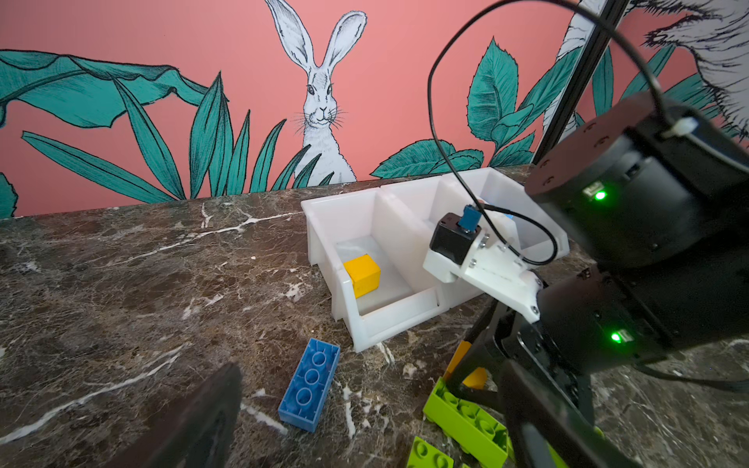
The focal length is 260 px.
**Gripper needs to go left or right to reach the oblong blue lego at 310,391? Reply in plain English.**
To center on the oblong blue lego at 310,391, the arm must translate left.

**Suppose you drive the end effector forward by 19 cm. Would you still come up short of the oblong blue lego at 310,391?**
Nope

